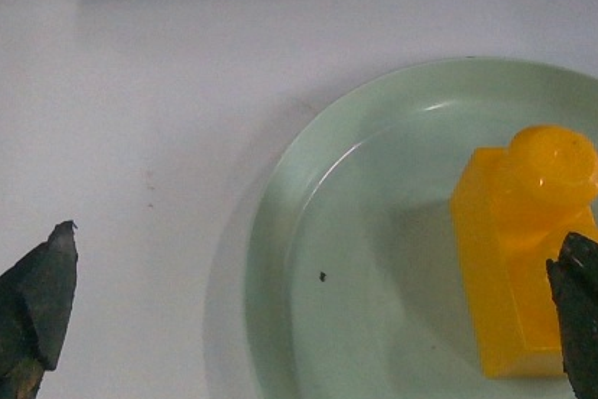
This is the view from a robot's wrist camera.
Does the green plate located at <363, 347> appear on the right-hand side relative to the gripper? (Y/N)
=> Y
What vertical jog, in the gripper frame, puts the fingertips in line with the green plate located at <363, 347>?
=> You'd move 0.084 meters down.
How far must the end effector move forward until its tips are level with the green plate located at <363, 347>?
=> I'd say 0.050 meters.
